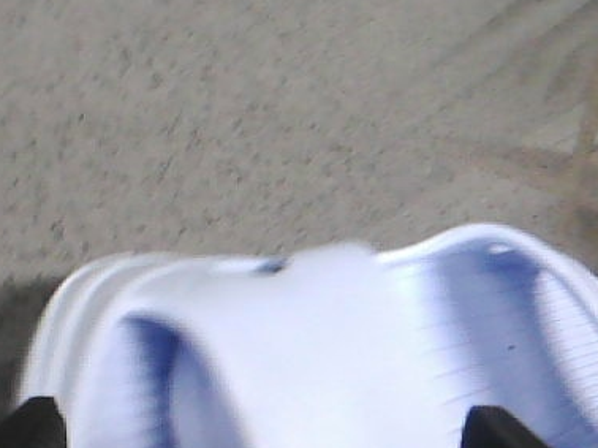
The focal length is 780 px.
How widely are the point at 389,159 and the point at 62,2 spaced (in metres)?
0.195

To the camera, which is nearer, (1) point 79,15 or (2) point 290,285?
(2) point 290,285

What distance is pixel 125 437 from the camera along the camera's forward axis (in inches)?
7.20

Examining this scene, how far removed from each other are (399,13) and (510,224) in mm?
158

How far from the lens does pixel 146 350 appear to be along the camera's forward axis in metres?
0.196

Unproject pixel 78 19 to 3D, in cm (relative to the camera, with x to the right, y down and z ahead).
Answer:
(-8.5, -7.9, 30.1)

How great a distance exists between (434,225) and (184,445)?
260 mm

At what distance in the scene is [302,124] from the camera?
1.243 feet

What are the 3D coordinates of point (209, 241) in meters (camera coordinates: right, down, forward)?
(-0.034, 0.007, 0.296)

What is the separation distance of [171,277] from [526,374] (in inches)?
5.19

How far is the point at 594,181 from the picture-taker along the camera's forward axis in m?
0.635

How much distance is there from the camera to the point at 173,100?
31.8 cm

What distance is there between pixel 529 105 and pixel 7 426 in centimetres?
57.3

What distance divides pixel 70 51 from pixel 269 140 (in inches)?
3.92

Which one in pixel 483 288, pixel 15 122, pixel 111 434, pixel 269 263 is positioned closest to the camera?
pixel 111 434

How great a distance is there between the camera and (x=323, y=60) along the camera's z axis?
0.421 m

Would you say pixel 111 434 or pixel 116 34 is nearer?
pixel 111 434

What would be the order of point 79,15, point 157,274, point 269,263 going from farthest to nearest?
point 79,15, point 269,263, point 157,274

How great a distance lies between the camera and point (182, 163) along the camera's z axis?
0.305 metres

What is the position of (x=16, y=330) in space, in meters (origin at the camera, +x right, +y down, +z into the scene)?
(-0.081, 0.030, 0.222)

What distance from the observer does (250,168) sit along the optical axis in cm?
33.4

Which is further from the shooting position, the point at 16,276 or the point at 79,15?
the point at 79,15

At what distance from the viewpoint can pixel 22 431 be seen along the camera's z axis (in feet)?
0.314
